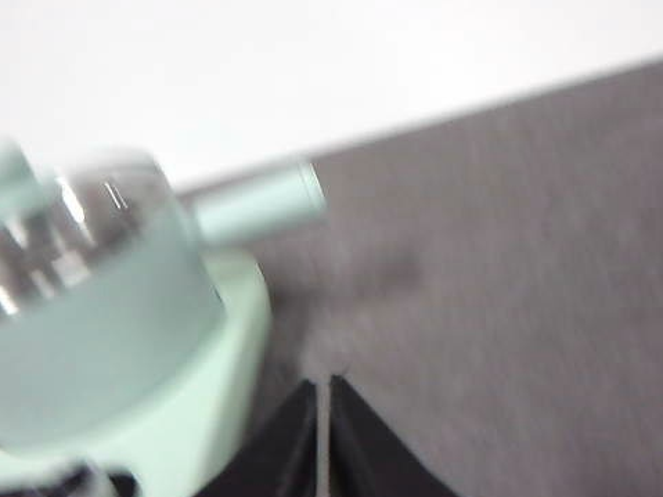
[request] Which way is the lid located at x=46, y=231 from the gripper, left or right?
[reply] left
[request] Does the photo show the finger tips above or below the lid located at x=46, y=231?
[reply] below
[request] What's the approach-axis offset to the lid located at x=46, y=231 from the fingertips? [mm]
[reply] ~215 millimeters
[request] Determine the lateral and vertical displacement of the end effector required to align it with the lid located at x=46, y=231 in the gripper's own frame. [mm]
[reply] left by 148 millimeters, down by 41 millimeters
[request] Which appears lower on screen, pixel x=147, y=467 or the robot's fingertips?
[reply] pixel x=147, y=467
